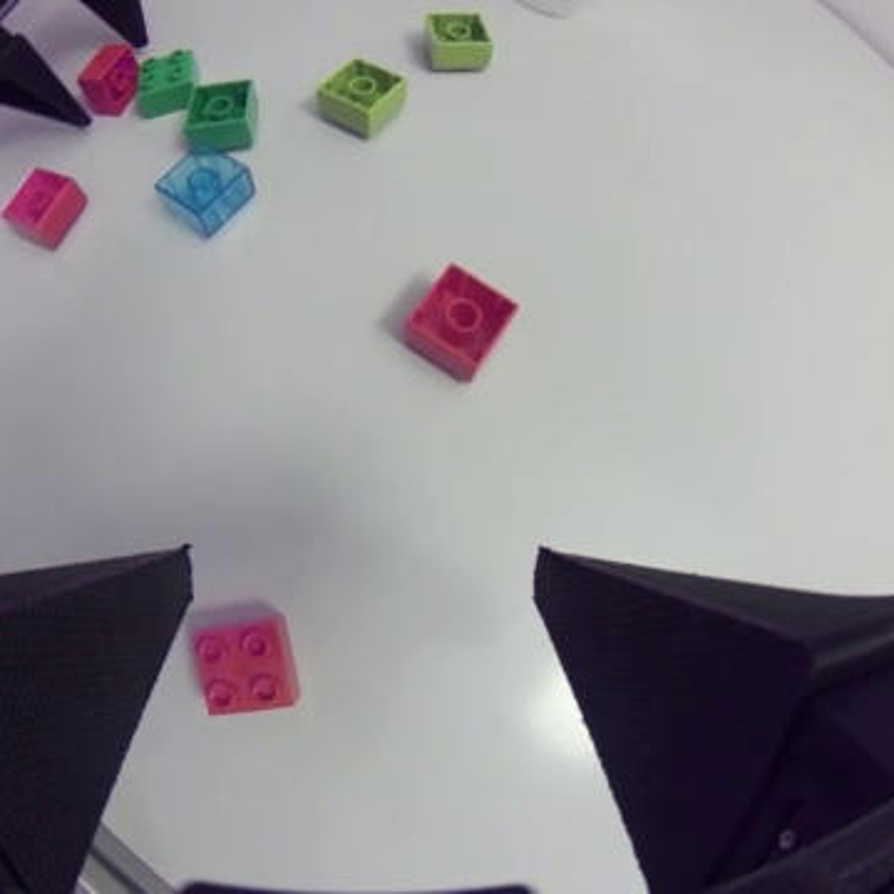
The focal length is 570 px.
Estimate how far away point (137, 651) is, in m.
0.08
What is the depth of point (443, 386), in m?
0.22
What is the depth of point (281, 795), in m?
0.18
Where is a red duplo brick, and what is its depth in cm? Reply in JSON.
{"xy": [455, 324], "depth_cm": 21.7}
